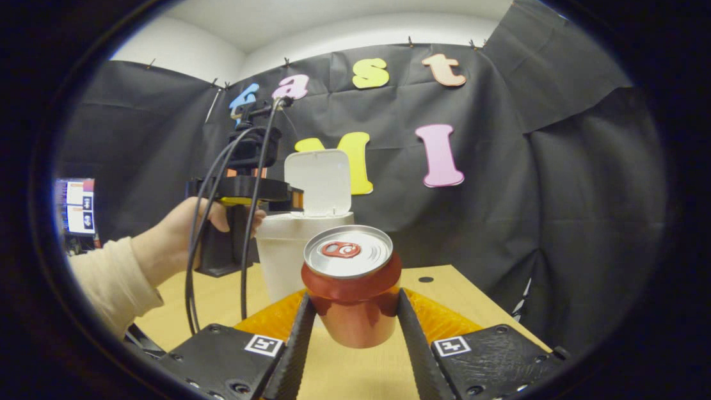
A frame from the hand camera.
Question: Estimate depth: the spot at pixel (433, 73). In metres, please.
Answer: about 0.771 m

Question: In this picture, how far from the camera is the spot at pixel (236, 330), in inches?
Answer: about 2.5 in

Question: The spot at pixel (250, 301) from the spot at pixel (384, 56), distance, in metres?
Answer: about 1.373 m

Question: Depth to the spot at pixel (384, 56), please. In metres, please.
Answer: about 0.860 m

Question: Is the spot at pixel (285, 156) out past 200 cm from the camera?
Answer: no

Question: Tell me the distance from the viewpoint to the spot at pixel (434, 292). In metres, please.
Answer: about 0.514 m

